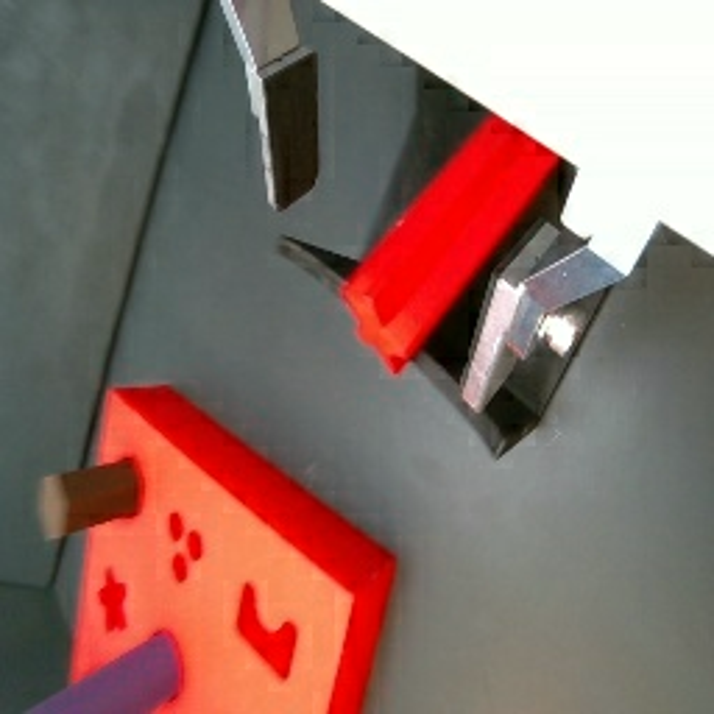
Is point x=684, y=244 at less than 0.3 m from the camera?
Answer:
Yes
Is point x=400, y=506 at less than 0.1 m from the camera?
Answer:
No
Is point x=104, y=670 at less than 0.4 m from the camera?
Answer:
Yes
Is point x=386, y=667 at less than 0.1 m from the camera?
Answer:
No
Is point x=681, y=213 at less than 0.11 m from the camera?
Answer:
Yes
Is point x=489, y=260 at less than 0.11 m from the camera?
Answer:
No
